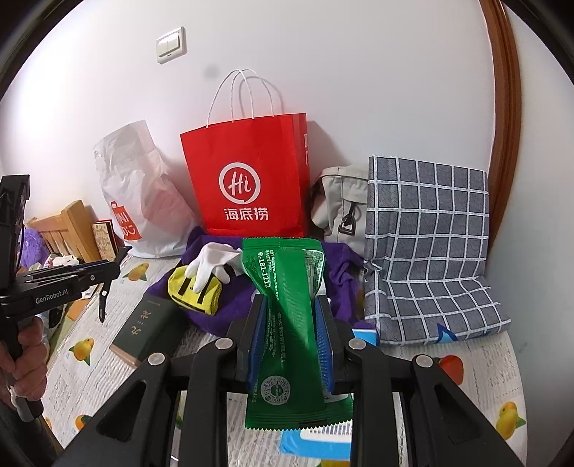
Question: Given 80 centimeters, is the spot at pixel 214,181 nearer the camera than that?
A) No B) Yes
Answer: B) Yes

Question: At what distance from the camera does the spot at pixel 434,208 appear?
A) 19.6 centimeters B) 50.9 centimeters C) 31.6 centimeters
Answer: C) 31.6 centimeters

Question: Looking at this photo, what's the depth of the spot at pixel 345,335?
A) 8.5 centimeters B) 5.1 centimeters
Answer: A) 8.5 centimeters

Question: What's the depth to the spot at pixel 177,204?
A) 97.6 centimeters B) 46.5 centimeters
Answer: B) 46.5 centimeters

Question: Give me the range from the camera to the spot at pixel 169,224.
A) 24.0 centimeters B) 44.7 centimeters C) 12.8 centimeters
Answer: B) 44.7 centimeters

